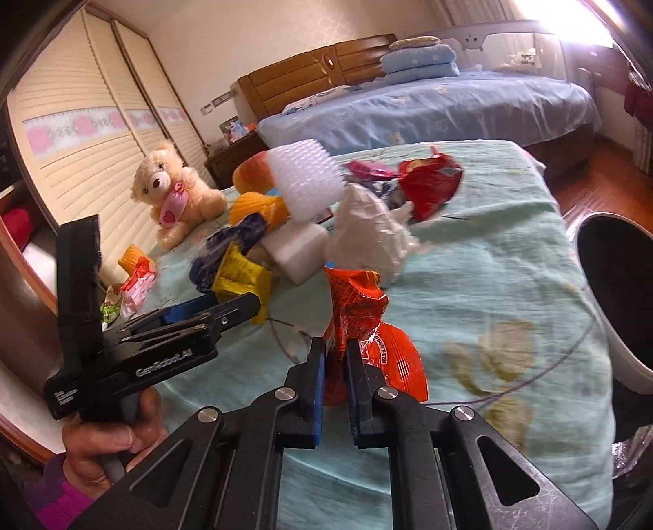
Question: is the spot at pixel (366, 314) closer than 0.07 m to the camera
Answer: No.

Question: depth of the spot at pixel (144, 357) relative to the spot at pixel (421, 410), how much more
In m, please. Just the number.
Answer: 0.026

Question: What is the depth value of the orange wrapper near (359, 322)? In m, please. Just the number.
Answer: 0.112

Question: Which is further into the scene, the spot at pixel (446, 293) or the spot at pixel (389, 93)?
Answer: spot at pixel (389, 93)

